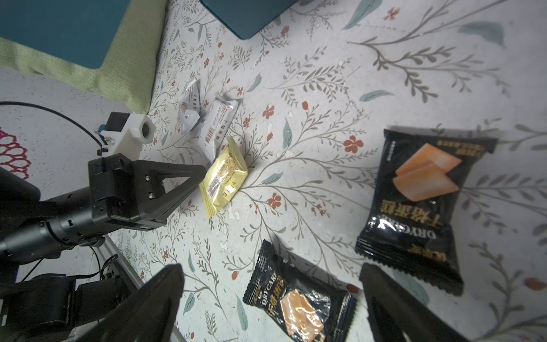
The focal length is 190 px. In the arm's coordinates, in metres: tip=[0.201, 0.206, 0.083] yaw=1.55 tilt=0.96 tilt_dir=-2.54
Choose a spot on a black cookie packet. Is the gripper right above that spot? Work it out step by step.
Black cookie packet: at (405, 239)
Spot straight below the gripper: (333, 257)
Offset right in the image ≈ 0.051 m
Offset up in the image ≈ 0.016 m
Image right, in the arm's axes = (cos(yaw), sin(yaw)) = (cos(1.55), sin(1.55)) = (0.021, 1.000)
Image up, in the arm's axes = (-sin(yaw), cos(yaw)) = (-1.000, 0.021)
Move = offset right × image right + offset up × image up = 0.051 × (0.021, 1.000) + 0.016 × (-1.000, 0.021) = (-0.015, 0.051) m
Goal = tip + move = (0.201, 0.206) + (-0.015, 0.051) = (0.186, 0.257) m
Length of the move = √((-0.015)² + 0.051²) = 0.053 m
Lined up (within 0.02 m)? 0.053 ≥ 0.02, so no
